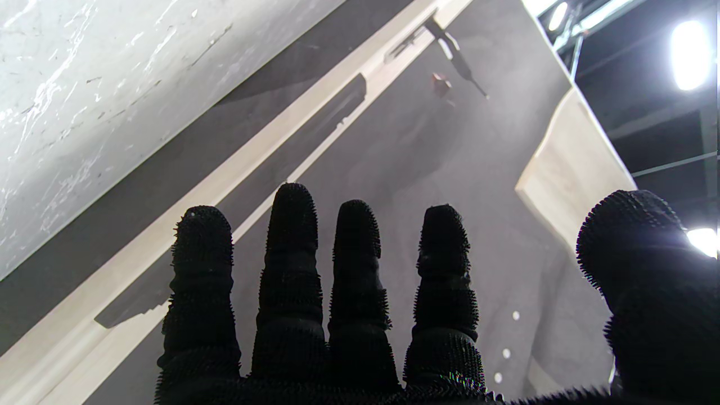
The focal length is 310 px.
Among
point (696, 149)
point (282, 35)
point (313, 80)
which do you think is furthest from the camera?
point (696, 149)

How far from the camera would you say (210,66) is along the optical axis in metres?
0.386

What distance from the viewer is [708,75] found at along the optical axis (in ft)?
7.077

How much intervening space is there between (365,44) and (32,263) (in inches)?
25.86

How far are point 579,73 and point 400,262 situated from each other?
3.572m

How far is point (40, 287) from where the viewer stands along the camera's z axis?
13.82 inches

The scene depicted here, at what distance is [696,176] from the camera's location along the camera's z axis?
2517mm

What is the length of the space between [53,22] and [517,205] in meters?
0.876

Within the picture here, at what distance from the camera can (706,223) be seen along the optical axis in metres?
2.498

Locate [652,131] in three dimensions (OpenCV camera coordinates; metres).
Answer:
(2.649, -0.660, 2.700)

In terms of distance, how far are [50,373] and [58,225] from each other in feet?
0.549

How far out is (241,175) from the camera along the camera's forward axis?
49.8 cm

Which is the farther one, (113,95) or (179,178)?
(179,178)

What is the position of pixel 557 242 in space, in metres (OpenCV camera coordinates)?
(0.565, 0.103, 0.853)

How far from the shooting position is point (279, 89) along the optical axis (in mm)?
559

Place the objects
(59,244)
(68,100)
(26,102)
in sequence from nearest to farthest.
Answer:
1. (26,102)
2. (68,100)
3. (59,244)

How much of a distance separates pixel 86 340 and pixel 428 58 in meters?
0.813

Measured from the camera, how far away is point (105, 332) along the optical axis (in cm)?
37.2

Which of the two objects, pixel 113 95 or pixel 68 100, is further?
pixel 113 95

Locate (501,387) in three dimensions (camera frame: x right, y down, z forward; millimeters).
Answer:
(323, 402, 674)

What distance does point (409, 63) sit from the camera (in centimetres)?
71.4

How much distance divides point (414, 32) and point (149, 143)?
62.6cm

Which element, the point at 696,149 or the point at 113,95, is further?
the point at 696,149
